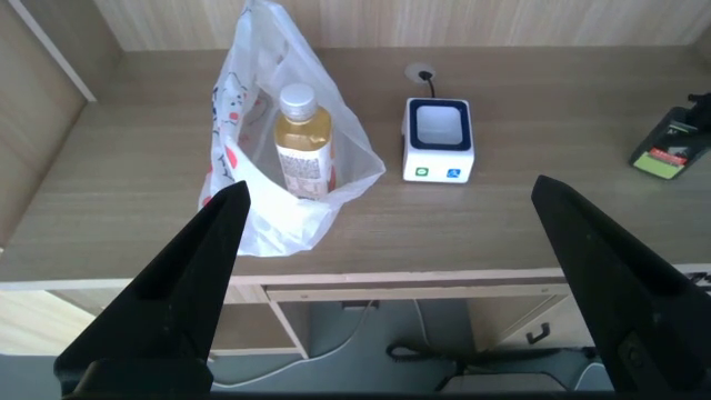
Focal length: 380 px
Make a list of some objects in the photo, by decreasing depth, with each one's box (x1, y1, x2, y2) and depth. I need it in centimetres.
1. white plastic bag: [199, 0, 384, 257], 57.5 cm
2. black handheld device: [630, 93, 711, 180], 48.7 cm

